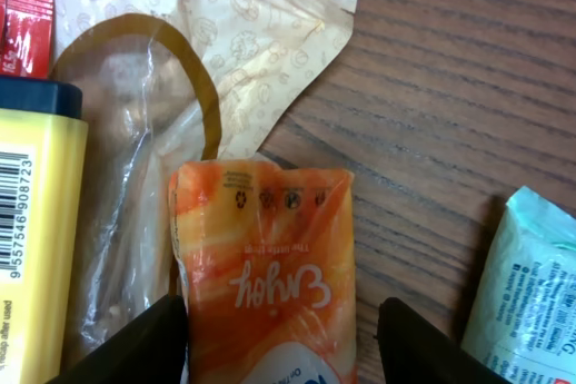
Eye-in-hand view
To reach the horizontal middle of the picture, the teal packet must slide left.
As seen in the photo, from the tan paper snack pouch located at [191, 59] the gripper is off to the right.
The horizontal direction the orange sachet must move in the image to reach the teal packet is right.
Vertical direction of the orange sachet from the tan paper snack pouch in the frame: down
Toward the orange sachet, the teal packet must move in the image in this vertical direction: up.
